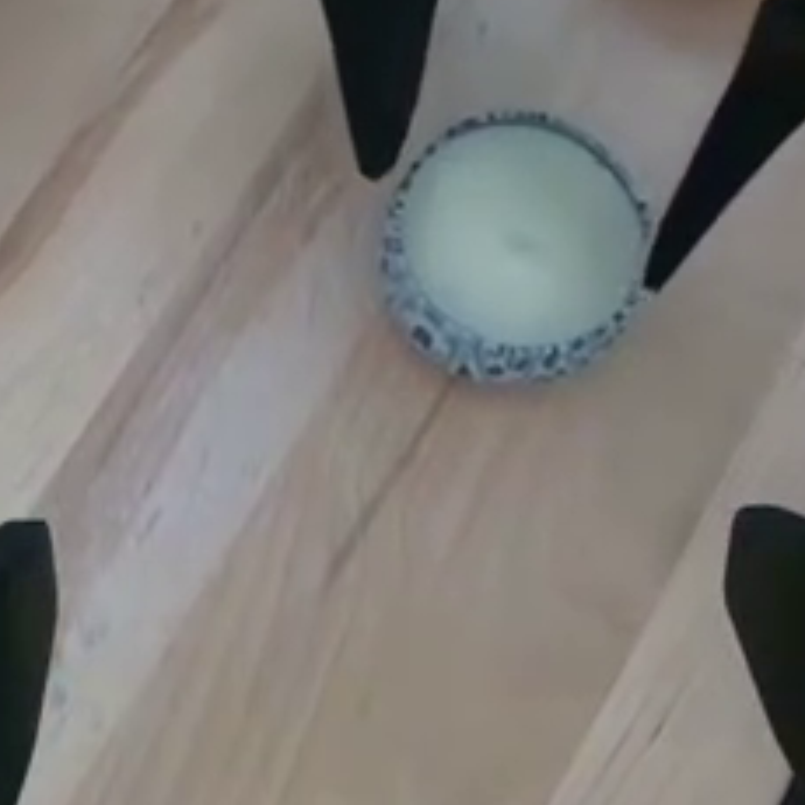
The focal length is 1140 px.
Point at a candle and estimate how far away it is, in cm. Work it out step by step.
Location: (516, 218)
Opposite edges: (516, 117), (516, 379)
Apparent size = 379 − 117 = 262 px
Physical size ≈ 6.4 cm
Depth = focal length × physical size / apparent size = 1140 × 6.4 / 262 = 27.8 cm
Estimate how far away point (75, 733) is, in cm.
26.5
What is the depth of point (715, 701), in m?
0.262
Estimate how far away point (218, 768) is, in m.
0.262
